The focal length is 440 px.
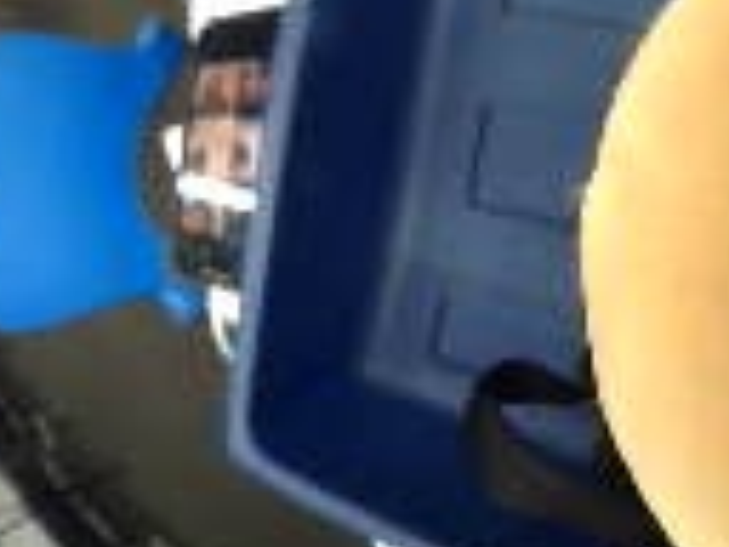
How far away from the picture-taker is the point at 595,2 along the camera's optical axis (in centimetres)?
18.4

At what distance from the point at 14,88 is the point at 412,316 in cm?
62.3

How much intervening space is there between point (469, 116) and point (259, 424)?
0.181 metres

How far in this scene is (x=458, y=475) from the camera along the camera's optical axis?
0.638 ft

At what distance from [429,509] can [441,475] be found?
0.021 meters

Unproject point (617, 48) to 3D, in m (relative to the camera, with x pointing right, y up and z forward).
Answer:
(0.125, 0.101, 0.184)

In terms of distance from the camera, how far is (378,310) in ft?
0.791

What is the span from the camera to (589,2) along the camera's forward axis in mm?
185

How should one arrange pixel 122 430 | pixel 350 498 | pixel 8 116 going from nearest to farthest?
pixel 350 498 → pixel 8 116 → pixel 122 430

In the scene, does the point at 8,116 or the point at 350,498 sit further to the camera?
the point at 8,116

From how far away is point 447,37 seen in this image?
0.699ft

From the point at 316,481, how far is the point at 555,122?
195 mm

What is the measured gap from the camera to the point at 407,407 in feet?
0.758

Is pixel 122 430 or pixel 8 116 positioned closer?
pixel 8 116

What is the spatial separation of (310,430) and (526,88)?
0.636 ft

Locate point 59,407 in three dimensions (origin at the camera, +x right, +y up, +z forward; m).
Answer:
(-1.502, -0.727, 1.860)

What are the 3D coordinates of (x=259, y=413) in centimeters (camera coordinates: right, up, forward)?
(-4.7, -6.6, 19.9)

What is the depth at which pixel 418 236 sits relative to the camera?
9.11 inches

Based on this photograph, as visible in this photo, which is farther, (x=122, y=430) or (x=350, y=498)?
(x=122, y=430)

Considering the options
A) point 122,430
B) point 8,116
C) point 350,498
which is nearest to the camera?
point 350,498

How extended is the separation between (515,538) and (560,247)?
128 mm

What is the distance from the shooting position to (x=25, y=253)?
0.474 metres

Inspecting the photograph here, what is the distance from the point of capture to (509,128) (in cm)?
20.9
